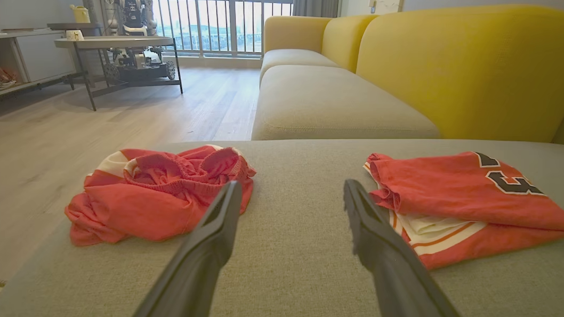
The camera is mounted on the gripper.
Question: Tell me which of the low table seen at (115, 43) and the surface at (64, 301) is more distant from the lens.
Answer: I think the low table seen at (115, 43).

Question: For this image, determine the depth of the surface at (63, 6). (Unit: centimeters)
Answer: The surface at (63, 6) sits about 264.6 centimeters away.

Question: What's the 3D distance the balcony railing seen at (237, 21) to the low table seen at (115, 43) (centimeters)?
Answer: They're about 233.4 centimeters apart.

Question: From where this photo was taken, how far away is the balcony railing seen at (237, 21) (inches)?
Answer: Close to 148.5 inches.

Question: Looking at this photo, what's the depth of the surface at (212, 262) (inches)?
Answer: The depth is 2.9 inches.

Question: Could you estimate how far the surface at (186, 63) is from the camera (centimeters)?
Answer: Maybe 381.2 centimeters.

